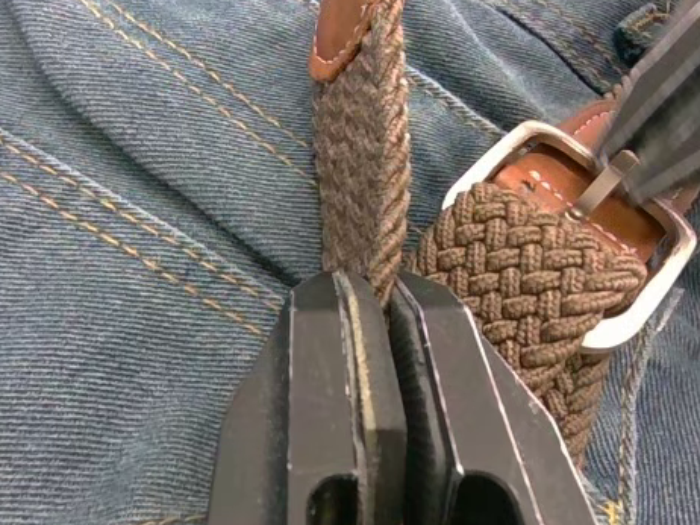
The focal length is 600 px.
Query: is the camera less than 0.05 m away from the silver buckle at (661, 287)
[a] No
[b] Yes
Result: [a]
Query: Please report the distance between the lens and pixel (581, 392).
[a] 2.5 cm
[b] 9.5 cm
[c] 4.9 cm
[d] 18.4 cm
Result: [b]
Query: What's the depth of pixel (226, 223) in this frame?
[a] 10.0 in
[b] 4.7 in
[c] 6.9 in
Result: [b]
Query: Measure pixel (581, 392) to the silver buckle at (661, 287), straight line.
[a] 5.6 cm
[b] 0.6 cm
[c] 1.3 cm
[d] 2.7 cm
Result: [d]
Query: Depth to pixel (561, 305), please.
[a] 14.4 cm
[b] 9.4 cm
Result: [b]
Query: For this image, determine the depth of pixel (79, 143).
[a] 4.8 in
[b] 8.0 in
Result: [a]
